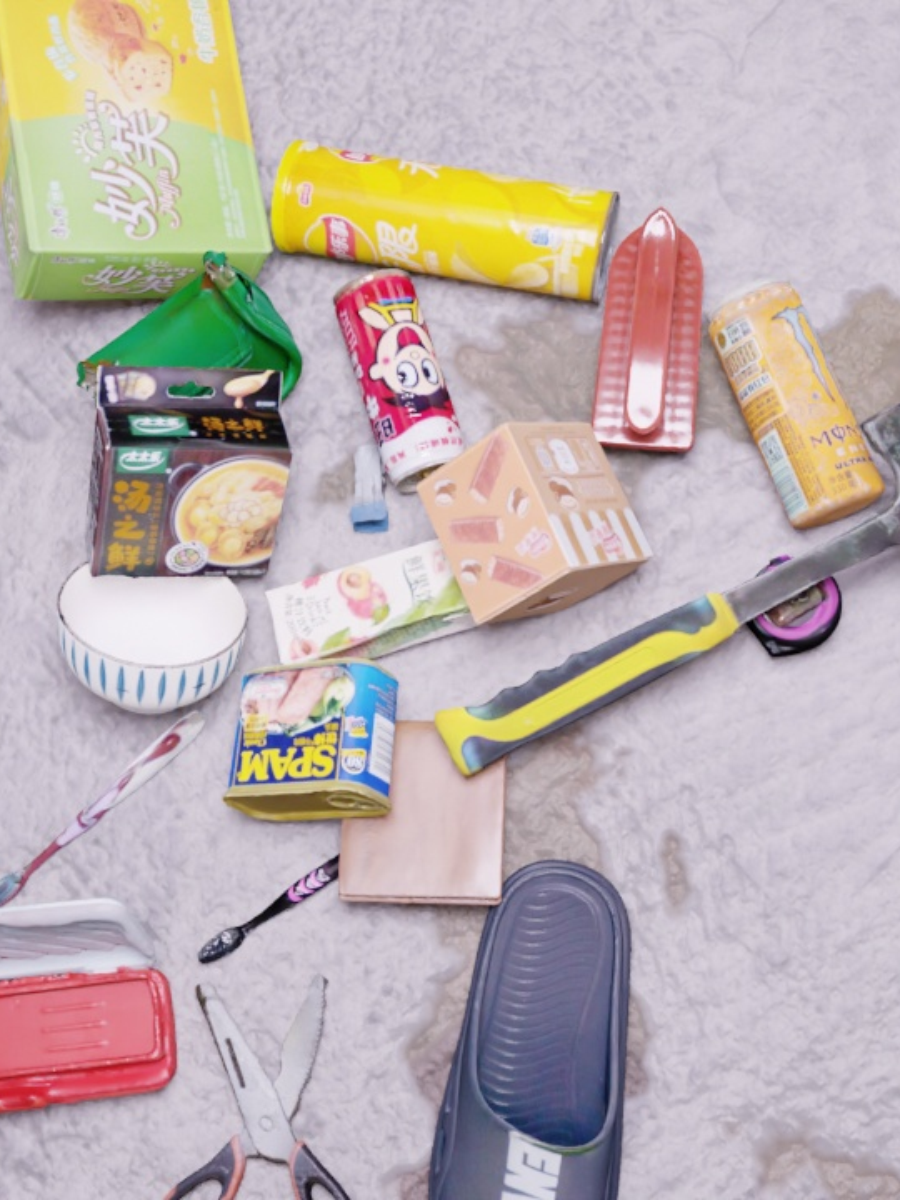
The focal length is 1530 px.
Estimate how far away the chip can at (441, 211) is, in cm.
97.3
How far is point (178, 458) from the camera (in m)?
0.903
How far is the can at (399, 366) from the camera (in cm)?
96.9
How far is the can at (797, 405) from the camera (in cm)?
92.2
